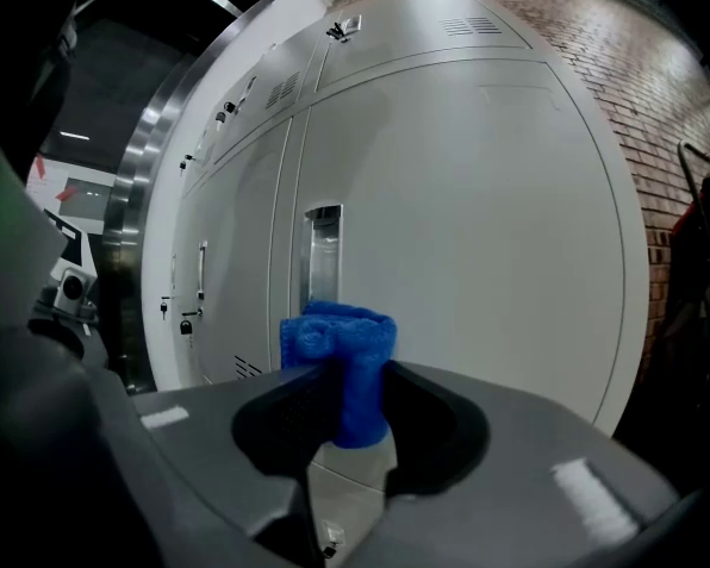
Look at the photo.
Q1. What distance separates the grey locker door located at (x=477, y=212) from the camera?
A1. Approximately 0.093m

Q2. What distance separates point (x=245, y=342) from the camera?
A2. Approximately 0.203m

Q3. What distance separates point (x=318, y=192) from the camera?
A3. Approximately 0.148m

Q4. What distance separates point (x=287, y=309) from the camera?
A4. Approximately 0.165m

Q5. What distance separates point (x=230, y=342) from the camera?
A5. Approximately 0.225m

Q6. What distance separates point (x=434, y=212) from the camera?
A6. Approximately 0.105m

